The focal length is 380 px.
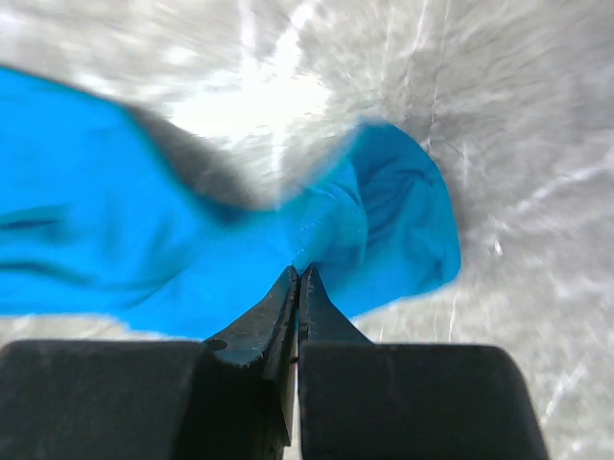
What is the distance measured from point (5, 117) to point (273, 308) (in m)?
0.323

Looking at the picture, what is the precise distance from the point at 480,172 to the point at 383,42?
3.88 inches

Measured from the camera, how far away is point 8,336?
402 mm

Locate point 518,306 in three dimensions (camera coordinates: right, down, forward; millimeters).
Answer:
(140, 54, 256)

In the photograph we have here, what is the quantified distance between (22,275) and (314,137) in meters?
0.260

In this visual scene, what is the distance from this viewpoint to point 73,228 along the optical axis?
10.85 inches

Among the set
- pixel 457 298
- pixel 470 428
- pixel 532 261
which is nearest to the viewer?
pixel 470 428

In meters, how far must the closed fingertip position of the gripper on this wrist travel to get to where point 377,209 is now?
0.111

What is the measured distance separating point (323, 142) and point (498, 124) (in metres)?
0.107

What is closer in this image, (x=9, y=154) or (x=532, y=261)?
(x=532, y=261)

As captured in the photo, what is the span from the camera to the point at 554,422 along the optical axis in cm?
28.0

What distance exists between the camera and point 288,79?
0.241 metres

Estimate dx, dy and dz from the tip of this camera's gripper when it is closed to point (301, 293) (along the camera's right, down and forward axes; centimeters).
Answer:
(0.1, 0.2, -3.4)

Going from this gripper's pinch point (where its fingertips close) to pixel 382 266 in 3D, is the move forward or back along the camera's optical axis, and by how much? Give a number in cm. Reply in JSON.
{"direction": "forward", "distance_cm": 9.7}

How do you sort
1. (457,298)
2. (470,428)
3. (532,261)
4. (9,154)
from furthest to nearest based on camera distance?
1. (9,154)
2. (457,298)
3. (532,261)
4. (470,428)

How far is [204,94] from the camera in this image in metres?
0.258

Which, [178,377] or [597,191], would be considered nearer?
[178,377]

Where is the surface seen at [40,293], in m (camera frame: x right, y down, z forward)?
(-0.224, 0.054, 0.305)

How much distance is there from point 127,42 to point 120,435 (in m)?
0.294

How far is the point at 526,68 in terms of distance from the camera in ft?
0.685

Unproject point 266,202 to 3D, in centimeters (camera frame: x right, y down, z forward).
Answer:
(-3.5, -1.8, 27.4)

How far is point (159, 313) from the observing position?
0.297m

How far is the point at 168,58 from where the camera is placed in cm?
25.5

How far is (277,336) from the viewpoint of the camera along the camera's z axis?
8.2cm

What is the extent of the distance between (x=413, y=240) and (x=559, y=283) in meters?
0.101

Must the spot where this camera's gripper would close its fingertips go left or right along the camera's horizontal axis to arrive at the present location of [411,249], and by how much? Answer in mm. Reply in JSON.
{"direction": "right", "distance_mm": 68}

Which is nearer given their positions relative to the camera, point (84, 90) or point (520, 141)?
point (520, 141)
